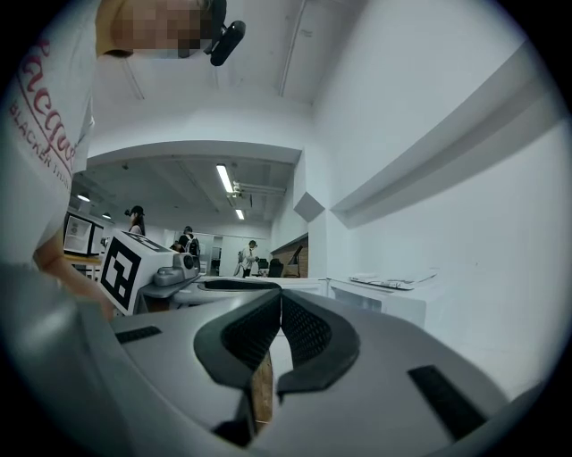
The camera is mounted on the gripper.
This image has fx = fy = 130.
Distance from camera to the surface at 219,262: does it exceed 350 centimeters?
yes

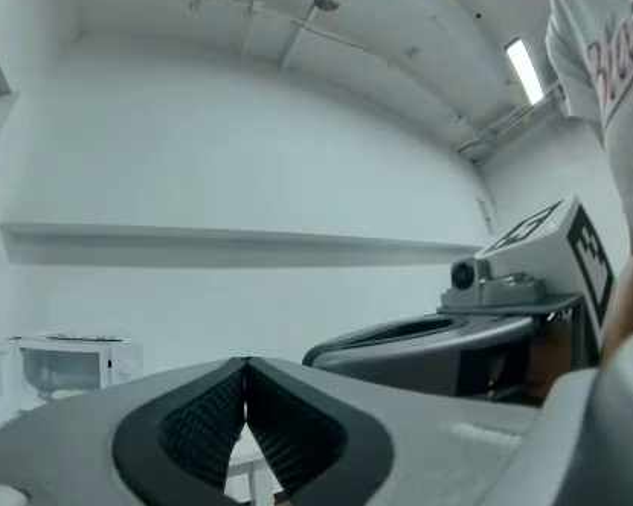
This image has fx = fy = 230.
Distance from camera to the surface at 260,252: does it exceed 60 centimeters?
yes

